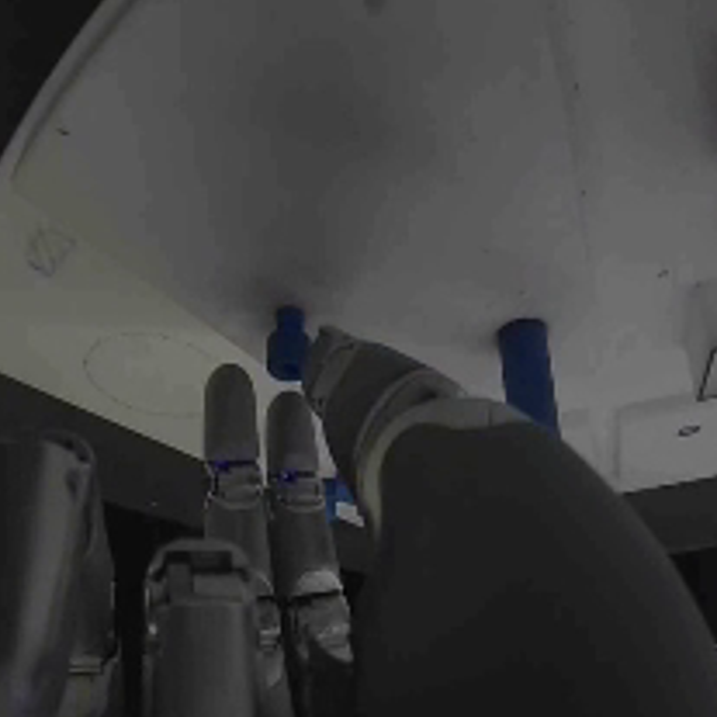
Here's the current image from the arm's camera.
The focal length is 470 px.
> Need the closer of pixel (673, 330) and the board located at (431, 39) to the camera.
The board located at (431, 39)
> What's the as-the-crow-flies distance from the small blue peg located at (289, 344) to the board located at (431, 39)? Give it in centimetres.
7.6 cm
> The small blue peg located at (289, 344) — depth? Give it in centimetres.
13.3 cm
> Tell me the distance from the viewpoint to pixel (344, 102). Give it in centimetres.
9.0 cm
